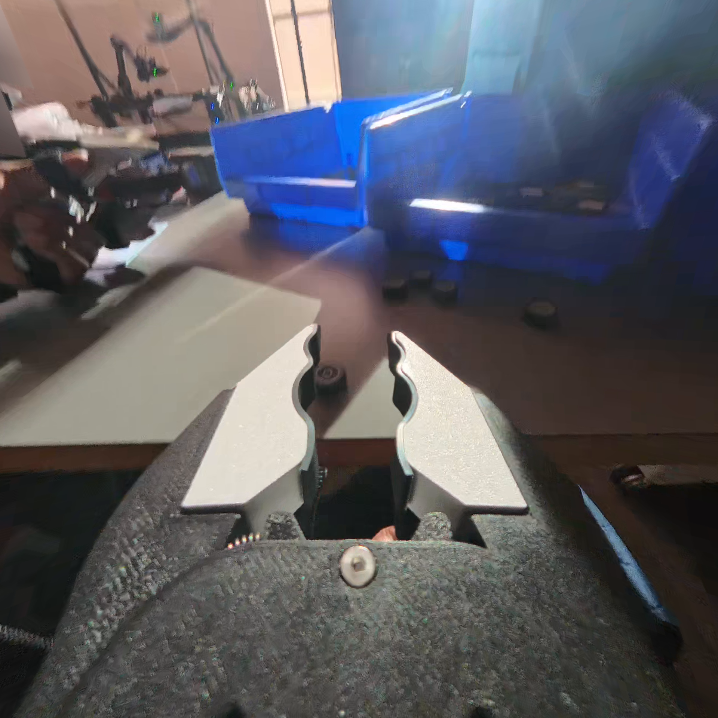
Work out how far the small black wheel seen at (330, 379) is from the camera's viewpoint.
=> 17.7 cm
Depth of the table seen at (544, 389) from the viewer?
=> 16.9 cm
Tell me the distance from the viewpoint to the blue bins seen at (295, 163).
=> 48.0 cm
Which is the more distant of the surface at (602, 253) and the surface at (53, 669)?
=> the surface at (602, 253)
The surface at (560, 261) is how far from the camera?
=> 23.0 cm
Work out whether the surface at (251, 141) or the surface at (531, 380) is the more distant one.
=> the surface at (251, 141)
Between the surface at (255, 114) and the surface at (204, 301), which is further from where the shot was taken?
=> the surface at (255, 114)
